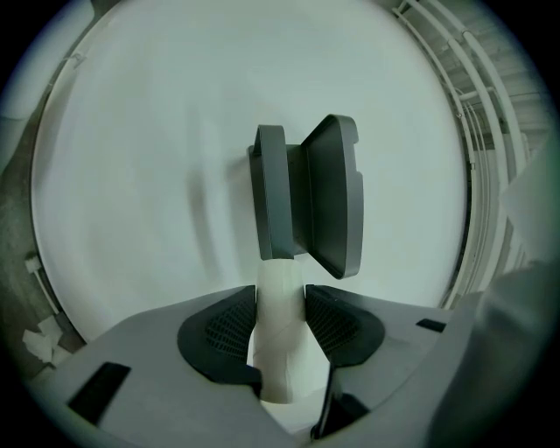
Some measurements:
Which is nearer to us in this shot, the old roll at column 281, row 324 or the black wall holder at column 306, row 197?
old roll
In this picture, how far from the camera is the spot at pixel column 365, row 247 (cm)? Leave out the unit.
23.8
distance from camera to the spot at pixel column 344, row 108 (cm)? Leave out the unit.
17.7
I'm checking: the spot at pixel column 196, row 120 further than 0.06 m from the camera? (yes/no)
yes
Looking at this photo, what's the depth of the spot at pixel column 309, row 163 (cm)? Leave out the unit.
17.8
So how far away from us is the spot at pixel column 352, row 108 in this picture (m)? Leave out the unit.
0.179
